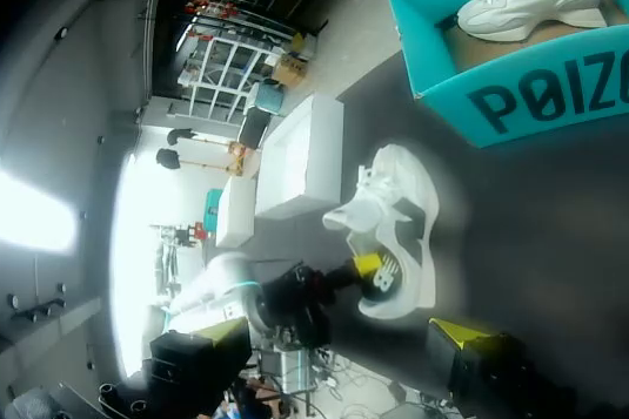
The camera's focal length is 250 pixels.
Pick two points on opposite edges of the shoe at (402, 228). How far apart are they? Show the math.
Actual size ≈ 15.0 cm
Endpoints: (351, 250), (438, 214)
Size in pixels = √((438 - 351)² + (250 - 214)²) = 94 px
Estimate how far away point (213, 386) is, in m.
0.07
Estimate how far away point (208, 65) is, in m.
2.98
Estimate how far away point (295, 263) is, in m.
0.77
